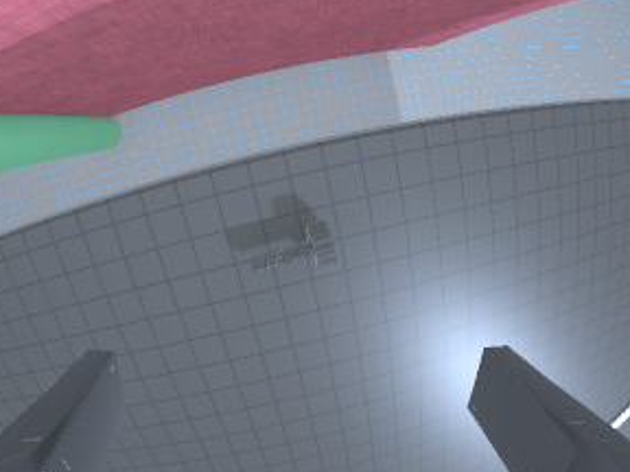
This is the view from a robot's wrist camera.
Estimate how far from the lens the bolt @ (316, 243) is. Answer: 162 mm.
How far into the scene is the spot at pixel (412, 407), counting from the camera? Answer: 217 mm.
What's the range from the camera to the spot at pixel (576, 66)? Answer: 1150 mm.
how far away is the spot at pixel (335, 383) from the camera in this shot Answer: 203 mm.
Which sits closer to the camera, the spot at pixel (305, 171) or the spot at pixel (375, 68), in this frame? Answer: The spot at pixel (305, 171).
